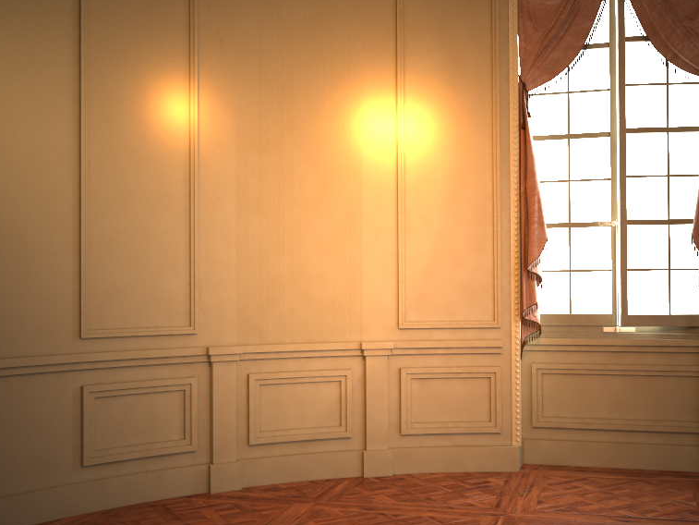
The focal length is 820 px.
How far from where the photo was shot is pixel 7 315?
4.38 meters

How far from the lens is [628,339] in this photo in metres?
5.47

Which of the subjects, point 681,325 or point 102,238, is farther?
point 681,325

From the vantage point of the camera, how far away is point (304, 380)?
17.5 feet

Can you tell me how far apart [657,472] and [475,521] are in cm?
174

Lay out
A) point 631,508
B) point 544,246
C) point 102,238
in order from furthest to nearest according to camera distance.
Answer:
point 544,246 > point 102,238 > point 631,508

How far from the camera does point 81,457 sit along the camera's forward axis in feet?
15.2

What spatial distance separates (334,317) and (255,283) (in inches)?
22.6

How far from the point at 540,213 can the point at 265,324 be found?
1943 millimetres

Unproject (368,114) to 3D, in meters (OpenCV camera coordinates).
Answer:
(0.13, -0.99, 5.50)

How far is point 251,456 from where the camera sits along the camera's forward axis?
205 inches

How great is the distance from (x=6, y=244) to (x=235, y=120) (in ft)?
5.18

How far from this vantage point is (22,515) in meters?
4.36

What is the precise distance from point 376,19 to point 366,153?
91 cm

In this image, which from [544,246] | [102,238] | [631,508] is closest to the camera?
[631,508]

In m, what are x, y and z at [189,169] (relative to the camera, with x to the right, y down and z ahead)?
(-0.97, -0.57, 5.08)

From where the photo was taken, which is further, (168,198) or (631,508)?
(168,198)

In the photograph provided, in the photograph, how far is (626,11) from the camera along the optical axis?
216 inches

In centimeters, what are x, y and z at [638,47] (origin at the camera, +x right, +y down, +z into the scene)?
(196, -146, 547)

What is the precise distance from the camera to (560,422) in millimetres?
5613

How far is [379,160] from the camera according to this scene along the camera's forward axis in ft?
18.1

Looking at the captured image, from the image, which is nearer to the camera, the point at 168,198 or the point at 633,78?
the point at 168,198

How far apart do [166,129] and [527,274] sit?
2459mm
